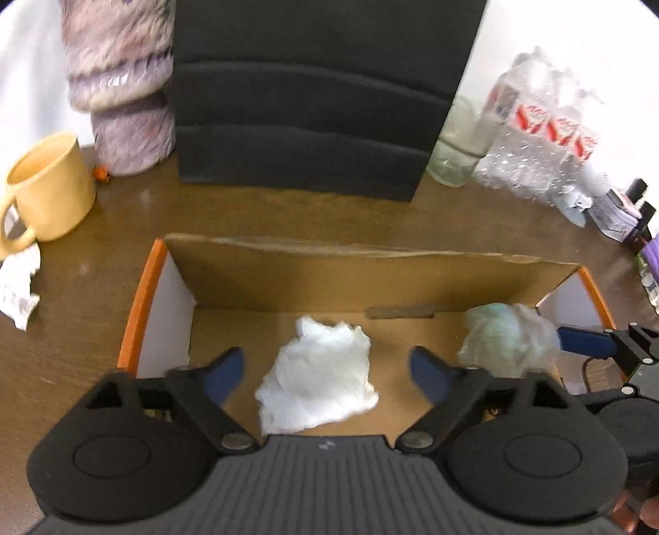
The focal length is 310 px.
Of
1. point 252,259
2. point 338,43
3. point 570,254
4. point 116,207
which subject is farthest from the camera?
point 570,254

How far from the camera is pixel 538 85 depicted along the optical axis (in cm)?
26.3

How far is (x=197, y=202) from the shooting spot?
0.276m

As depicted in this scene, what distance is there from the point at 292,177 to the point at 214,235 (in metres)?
0.100

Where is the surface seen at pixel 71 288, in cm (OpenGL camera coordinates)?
(-21.8, -1.1, -19.5)

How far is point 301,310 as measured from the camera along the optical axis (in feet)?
0.722

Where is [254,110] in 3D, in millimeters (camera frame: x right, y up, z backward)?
(-65, 148, -242)

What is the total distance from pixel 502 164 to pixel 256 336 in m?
0.395

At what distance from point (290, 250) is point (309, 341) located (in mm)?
54

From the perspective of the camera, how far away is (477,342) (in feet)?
0.621

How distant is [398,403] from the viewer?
18.9 centimetres

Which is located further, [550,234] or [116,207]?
[550,234]

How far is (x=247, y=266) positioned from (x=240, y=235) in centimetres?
9.5

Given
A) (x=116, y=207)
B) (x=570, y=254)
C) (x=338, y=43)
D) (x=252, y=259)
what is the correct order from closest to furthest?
(x=252, y=259) < (x=338, y=43) < (x=116, y=207) < (x=570, y=254)

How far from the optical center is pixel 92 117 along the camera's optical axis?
22.9 cm

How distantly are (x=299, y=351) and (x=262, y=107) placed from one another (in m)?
0.209

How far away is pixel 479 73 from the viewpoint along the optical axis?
0.982 feet

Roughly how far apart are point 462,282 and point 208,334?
0.184 metres

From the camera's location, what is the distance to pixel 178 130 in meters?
0.245

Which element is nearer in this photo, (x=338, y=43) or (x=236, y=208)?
(x=338, y=43)

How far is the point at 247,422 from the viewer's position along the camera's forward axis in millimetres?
167

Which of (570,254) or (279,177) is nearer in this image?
(279,177)

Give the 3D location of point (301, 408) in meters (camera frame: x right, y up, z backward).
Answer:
(-0.014, -0.073, -0.158)
